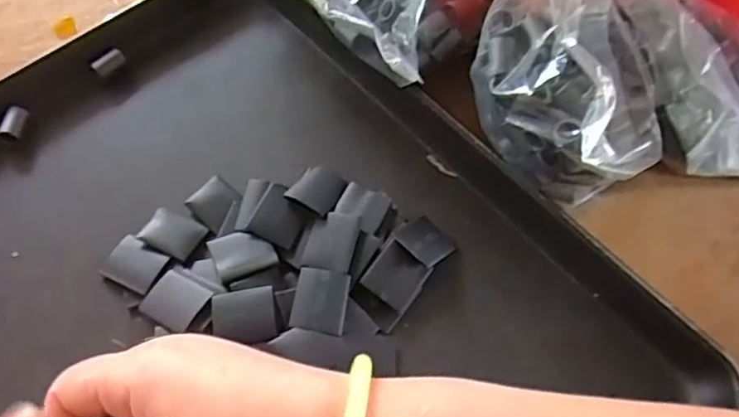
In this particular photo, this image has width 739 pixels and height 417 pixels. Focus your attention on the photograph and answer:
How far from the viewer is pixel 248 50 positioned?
0.412 m

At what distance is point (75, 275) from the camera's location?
341 millimetres

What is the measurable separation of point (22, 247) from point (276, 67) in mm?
180

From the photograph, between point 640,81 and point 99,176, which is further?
point 99,176

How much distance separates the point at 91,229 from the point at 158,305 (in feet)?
0.222

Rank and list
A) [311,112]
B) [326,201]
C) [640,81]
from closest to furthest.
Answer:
[640,81] < [326,201] < [311,112]

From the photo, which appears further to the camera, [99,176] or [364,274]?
[99,176]

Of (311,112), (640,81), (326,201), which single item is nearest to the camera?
(640,81)

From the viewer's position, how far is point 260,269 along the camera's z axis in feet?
1.083

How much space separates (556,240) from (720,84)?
10.6 cm

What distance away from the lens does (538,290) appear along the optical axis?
0.345 meters

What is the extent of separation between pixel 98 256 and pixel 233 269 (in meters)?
0.079

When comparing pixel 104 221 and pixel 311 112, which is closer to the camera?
pixel 104 221

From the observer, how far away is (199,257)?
344 millimetres

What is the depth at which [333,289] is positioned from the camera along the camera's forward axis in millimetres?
323

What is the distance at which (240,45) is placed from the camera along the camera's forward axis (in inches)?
16.30

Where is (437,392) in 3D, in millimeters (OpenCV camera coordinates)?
(23, 62, 223)

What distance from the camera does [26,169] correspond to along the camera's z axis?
370 millimetres

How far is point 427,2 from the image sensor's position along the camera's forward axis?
35.3cm

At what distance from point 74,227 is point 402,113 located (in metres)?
0.198

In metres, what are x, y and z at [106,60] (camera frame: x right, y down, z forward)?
(-0.163, -0.092, 0.395)

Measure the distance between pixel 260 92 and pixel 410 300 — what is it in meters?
0.161

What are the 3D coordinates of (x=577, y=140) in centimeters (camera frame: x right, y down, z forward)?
(9.3, -3.0, 29.4)
